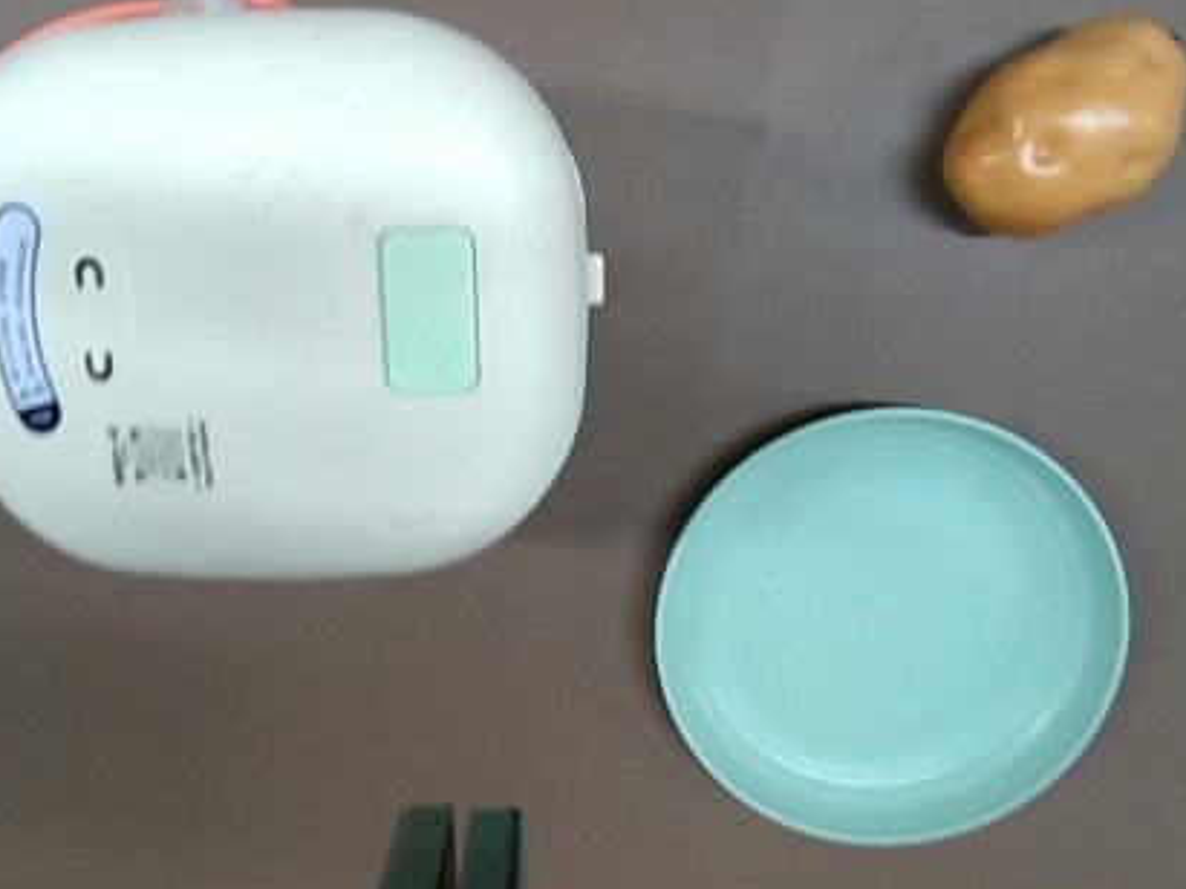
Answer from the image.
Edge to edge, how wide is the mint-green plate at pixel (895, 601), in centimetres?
19.7
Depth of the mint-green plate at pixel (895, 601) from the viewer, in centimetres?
48.6
